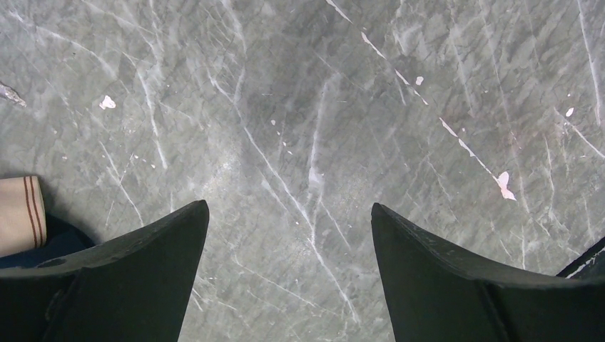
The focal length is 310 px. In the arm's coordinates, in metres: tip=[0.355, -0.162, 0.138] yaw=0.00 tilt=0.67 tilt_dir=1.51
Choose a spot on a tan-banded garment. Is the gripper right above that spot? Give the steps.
Tan-banded garment: pixel (18, 213)
Where the gripper would land: (288, 161)
Gap right in the picture ≈ -0.214 m
Gap up in the picture ≈ -0.036 m
Picture right, in the arm's axes = (cos(yaw), sin(yaw)) = (cos(0.00), sin(0.00)) = (1.000, 0.000)
Picture up, in the arm's axes = (-sin(yaw), cos(yaw)) = (0.000, 1.000)
Move = gap right × picture right + gap up × picture up = -0.214 × (1.000, 0.000) + (-0.036) × (0.000, 1.000) = (-0.214, -0.036) m
Target = tip + move = (0.355, -0.162) + (-0.214, -0.036) = (0.141, -0.198) m
Distance to move = √((-0.214)² + (-0.036)²) = 0.217 m
Lined up (within 0.02 m)? 0.217 ≥ 0.02, so no
